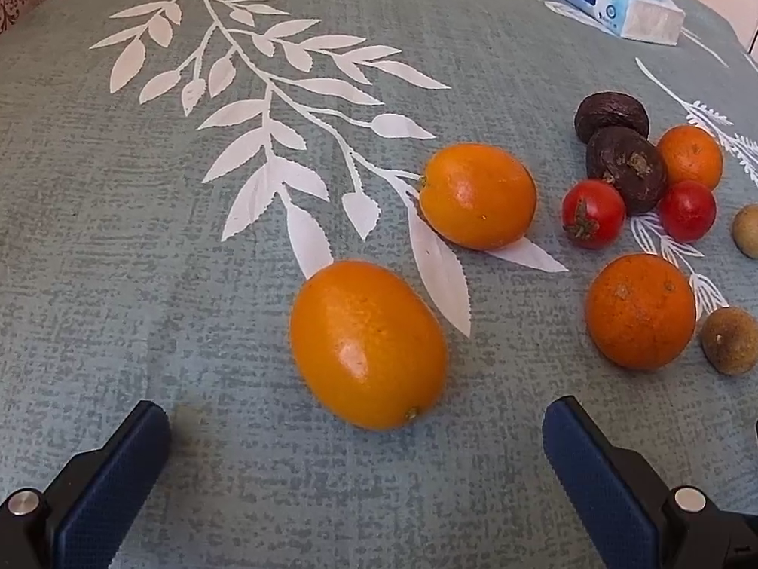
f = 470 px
Input: How far should the jaws open to grab the oval orange fruit? Measure in inches.
Output: 1.4
Input: Which is more close to camera, the oval orange fruit or the grey-green tablecloth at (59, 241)?
Output: oval orange fruit
